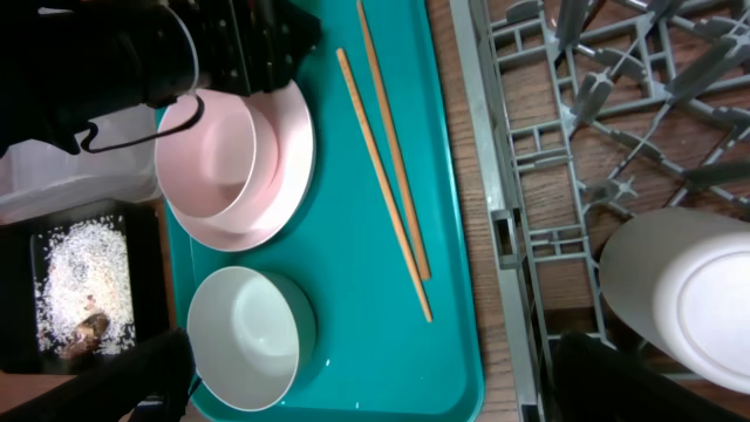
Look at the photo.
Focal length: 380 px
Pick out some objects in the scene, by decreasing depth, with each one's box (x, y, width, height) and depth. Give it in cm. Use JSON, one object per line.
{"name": "black container", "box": [0, 200, 169, 174], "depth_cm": 51.3}
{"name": "clear plastic container", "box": [0, 106, 161, 118], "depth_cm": 50.8}
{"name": "pink bowl", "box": [155, 89, 123, 137], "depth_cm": 37.0}
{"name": "white cup", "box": [186, 266, 130, 145], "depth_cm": 36.7}
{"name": "pink plate", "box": [171, 82, 144, 170], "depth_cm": 33.3}
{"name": "wooden chopstick", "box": [336, 48, 96, 274], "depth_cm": 32.3}
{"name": "teal tray", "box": [168, 0, 316, 422], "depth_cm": 31.9}
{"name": "gray dish rack", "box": [451, 0, 299, 421], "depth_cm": 22.9}
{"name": "white cup", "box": [600, 207, 150, 187], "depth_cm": 13.6}

